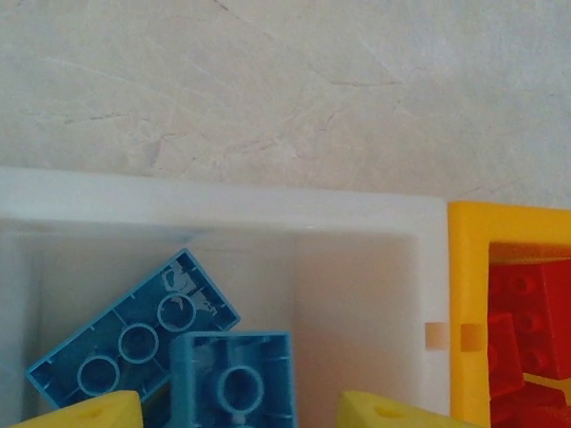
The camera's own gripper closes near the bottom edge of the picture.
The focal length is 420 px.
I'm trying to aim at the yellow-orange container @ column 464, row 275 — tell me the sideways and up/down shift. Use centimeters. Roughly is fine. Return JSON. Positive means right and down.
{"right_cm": 6, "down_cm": -2}
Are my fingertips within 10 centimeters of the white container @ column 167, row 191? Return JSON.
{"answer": true}
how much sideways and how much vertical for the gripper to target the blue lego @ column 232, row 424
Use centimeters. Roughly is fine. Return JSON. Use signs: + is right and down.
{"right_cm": 0, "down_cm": 1}
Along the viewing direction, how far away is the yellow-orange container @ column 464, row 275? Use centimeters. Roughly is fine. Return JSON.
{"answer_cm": 10}
